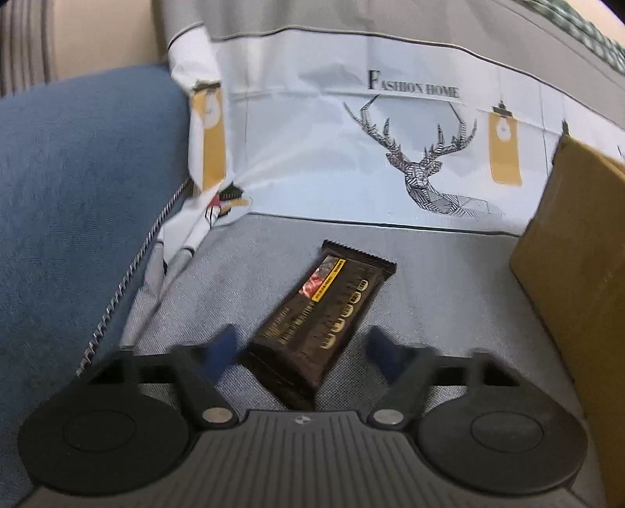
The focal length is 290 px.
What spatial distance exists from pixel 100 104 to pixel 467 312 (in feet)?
0.931

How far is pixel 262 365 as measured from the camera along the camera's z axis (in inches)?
5.54

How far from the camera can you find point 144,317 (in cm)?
16.5

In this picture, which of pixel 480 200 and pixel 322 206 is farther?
pixel 480 200

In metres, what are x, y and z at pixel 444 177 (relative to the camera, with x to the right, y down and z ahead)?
(0.185, -0.109, 0.341)

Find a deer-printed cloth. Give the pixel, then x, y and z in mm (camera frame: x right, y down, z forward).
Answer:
(391, 136), at (113, -161, 343)

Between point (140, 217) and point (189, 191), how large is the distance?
96mm

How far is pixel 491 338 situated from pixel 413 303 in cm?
6.2

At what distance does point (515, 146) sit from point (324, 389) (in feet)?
1.434

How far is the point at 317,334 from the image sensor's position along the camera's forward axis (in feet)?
0.490

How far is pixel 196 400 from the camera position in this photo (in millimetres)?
64

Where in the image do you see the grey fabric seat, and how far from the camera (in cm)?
[437,282], 20.1 cm

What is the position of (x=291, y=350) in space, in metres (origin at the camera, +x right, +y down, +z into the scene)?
(-0.007, 0.045, 0.140)

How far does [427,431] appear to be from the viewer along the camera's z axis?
0.054 metres

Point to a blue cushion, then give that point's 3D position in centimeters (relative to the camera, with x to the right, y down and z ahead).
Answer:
(78, 176), at (-11.3, -4.2, 10.9)

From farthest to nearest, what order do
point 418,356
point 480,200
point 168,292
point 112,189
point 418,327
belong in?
point 480,200 → point 168,292 → point 418,327 → point 112,189 → point 418,356

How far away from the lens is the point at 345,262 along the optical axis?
0.196 meters

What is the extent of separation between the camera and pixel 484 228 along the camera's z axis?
0.859 ft

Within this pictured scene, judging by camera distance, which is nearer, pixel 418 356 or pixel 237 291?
pixel 418 356

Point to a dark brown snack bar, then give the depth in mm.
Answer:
(323, 308), 164 mm

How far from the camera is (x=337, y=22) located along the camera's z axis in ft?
0.936
